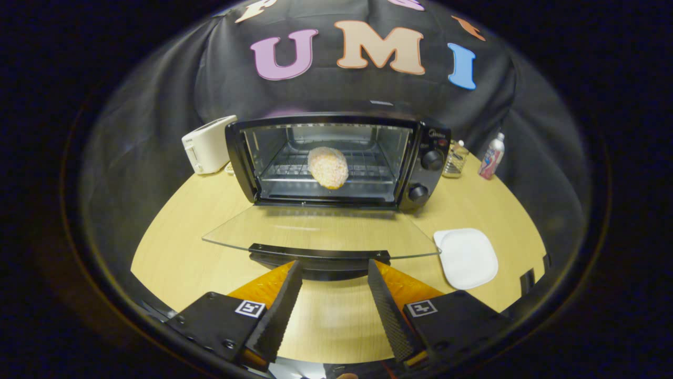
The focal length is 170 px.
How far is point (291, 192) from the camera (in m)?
0.311
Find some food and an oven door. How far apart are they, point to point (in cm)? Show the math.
Food: pixel (328, 167), depth ≈ 24.2 cm
Oven door: pixel (320, 231), depth ≈ 28.6 cm
Difference across the image ≈ 11.7 cm
Depth difference = 28.6 - 24.2 = 4.4 cm
Distance = √(difference across the image² + depth difference²) = √(11.7² + 4.4²) = 12.5 cm
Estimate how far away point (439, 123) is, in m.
0.205
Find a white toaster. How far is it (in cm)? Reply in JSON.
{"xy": [207, 145], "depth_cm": 36.3}
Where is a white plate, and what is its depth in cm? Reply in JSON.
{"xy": [467, 258], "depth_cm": 22.2}
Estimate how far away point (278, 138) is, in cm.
34.7
